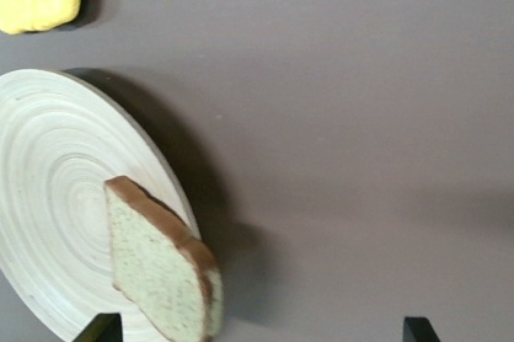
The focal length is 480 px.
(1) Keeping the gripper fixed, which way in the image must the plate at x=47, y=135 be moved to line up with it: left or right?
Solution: right
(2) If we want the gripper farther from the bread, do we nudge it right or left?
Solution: right
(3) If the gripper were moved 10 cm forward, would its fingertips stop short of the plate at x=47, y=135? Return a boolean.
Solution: true
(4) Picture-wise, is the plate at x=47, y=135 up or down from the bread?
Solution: up
